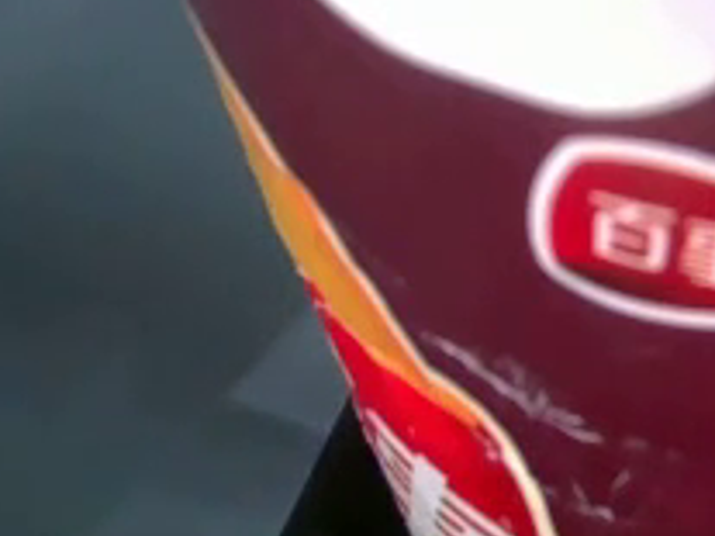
1. Point (x=191, y=95) nearer to the lens than point (x=132, y=492)?
No.
2. How far apart, point to point, are point (x=312, y=354) and point (x=191, y=95)? Roughly is fine. Spell it out.
Ten centimetres.
3. Guess how far point (x=39, y=205) is from the lens. Roughly is fine. Spell it out.
Thirty-three centimetres.
4. Kindly provide the distance between point (x=32, y=447) and point (x=39, y=205). Roughly is fine. Spell it out.
Seven centimetres.
5. How far away does point (x=32, y=447) sit from the point where this was shot? Roughly is fine. Spell it out.
Twenty-nine centimetres.
6. From where this photo was taken, how far away is point (x=115, y=202)? Roughly is fine. Spell it out.
Thirty-three centimetres.
